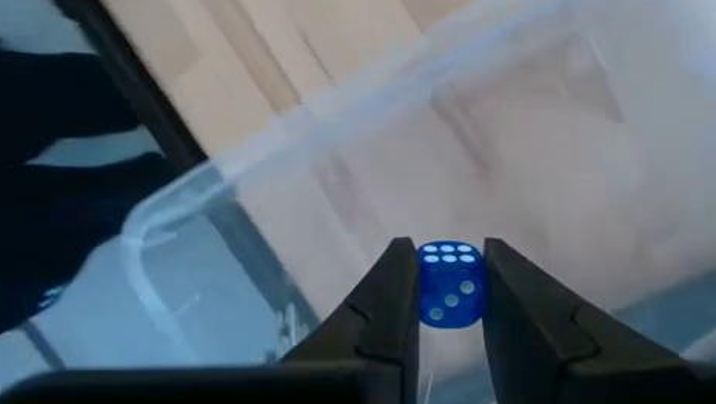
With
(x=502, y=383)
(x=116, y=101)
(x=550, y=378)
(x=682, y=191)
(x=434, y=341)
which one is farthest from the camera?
(x=116, y=101)

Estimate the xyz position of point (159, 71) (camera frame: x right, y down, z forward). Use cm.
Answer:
(-14.6, -9.7, 38.1)

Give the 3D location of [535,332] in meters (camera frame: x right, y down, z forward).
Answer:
(0.024, 0.018, 0.068)

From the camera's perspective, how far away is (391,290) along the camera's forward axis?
8.0 centimetres

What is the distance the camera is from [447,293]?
99 mm

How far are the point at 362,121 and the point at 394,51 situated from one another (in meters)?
0.051

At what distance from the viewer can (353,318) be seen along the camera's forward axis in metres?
0.072

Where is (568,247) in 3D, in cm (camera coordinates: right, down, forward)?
(13.6, 2.9, 31.3)

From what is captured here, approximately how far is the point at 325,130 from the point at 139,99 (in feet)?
0.503

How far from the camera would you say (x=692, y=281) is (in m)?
0.292

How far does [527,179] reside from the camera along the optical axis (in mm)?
309

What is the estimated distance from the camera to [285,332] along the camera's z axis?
1.362 ft

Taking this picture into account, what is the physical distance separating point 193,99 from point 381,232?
0.169 meters

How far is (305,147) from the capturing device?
0.358m

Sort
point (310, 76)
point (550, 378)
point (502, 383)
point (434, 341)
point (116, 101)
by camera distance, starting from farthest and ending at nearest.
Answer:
point (116, 101), point (434, 341), point (310, 76), point (502, 383), point (550, 378)

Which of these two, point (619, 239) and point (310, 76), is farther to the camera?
point (310, 76)

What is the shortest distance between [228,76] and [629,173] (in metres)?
0.275

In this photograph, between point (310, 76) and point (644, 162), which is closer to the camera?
point (644, 162)

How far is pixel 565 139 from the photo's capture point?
0.294 m

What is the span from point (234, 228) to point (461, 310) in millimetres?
323

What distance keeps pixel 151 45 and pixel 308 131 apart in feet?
0.447

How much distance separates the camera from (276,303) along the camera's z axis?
1.343 feet

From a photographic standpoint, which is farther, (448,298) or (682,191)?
(682,191)
